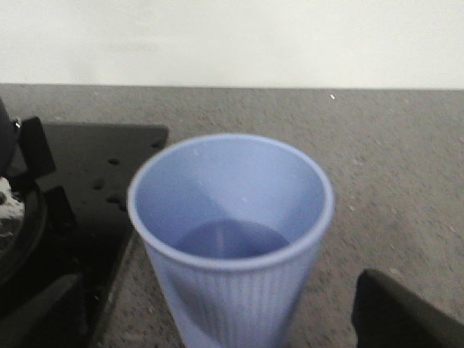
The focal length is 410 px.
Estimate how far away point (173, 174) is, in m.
0.199
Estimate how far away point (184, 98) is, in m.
0.472
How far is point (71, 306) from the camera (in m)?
0.103
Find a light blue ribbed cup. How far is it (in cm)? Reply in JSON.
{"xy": [231, 211], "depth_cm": 22.0}
